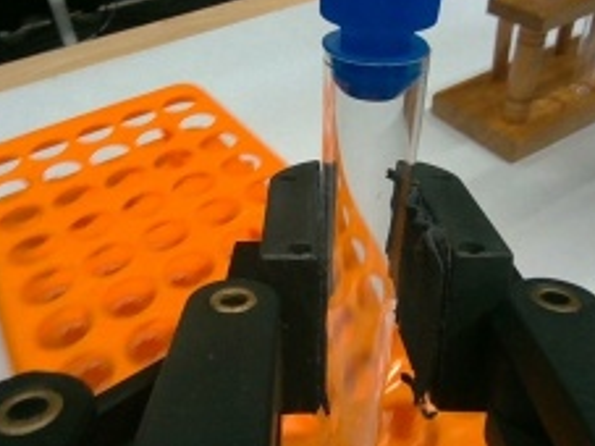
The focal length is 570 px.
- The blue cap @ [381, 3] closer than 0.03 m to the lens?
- no
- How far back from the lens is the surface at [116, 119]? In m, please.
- About 0.285 m.
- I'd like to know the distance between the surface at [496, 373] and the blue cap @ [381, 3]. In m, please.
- Around 0.049 m, point to point.
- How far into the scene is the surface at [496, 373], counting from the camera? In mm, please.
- 76 mm or so.
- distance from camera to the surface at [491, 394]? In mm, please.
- Maybe 78 mm.
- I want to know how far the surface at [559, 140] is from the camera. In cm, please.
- 32.9 cm.
